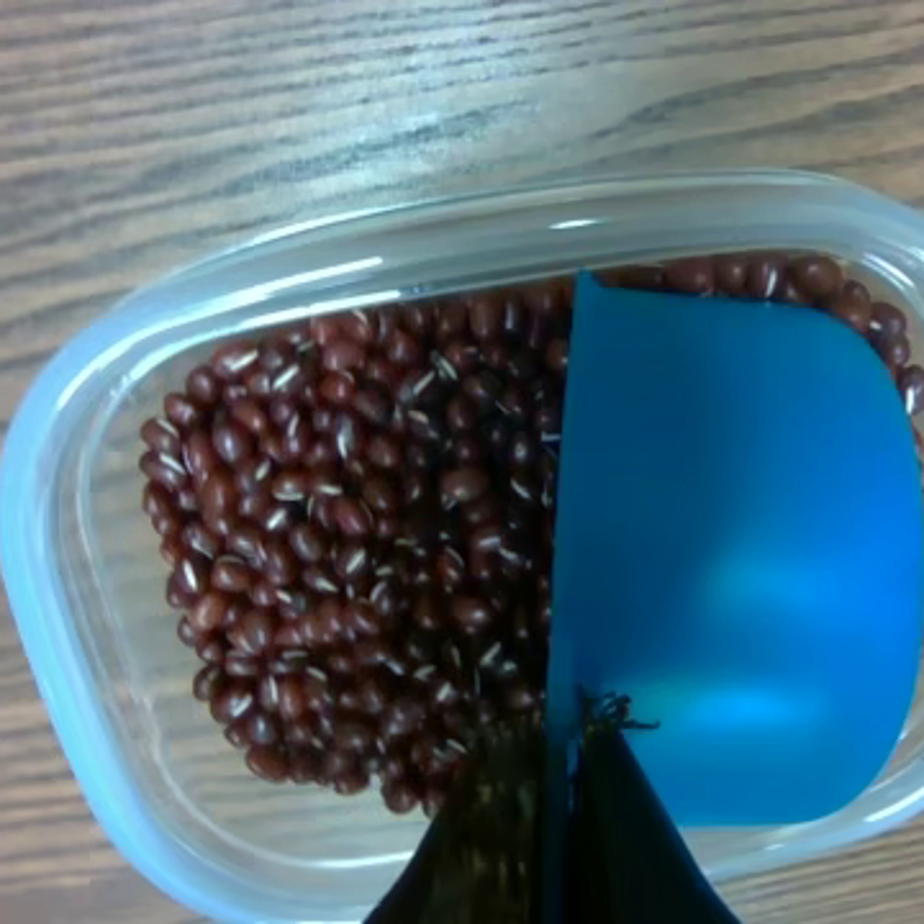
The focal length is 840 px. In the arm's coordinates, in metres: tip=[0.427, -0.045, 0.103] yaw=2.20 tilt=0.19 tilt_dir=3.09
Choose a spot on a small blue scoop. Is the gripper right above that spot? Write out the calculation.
Small blue scoop: pixel (740, 535)
Spot straight below the gripper: (540, 579)
Offset right in the picture ~ 0.021 m
Offset up in the picture ~ 0.023 m
Picture right, in the arm's axes = (cos(yaw), sin(yaw)) = (cos(2.20), sin(2.20)) = (-0.589, 0.808)
Picture up, in the arm's axes = (-sin(yaw), cos(yaw)) = (-0.808, -0.589)
Move = offset right * picture right + offset up * picture up = 0.021 * (-0.589, 0.808) + 0.023 * (-0.808, -0.589) = (-0.031, 0.003) m
Goal = tip + move = (0.427, -0.045) + (-0.031, 0.003) = (0.396, -0.042) m
Length of the move = sqrt((-0.031)**2 + 0.003**2) = 0.031 m
Lined up (within 0.02 m)? 0.031 >= 0.02, so no
